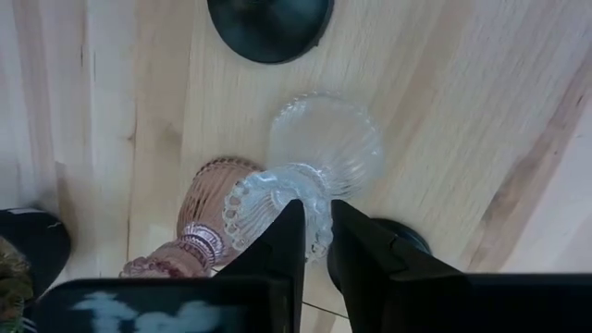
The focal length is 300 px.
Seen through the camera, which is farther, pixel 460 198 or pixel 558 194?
pixel 558 194

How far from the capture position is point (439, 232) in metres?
0.189

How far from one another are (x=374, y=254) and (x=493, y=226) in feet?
0.678

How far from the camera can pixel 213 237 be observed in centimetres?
17.1

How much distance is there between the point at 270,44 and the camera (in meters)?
0.161

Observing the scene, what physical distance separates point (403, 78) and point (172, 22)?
173 mm

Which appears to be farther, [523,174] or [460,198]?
[523,174]

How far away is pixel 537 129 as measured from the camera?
0.198 metres

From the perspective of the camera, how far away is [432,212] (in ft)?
0.608

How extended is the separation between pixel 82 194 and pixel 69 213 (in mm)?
33

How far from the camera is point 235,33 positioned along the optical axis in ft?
0.530

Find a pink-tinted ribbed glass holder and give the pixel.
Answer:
[208,200]

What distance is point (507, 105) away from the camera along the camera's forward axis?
0.156 metres

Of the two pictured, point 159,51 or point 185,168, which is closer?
point 185,168

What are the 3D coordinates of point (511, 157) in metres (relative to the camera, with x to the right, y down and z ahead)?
(0.120, -0.006, 0.164)

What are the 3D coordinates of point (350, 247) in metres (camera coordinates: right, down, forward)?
(0.016, 0.022, 0.086)

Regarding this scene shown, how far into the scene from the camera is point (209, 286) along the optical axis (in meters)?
0.035

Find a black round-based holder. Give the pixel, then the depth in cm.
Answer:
(269, 22), 15.2 cm

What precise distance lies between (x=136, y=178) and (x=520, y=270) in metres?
0.335
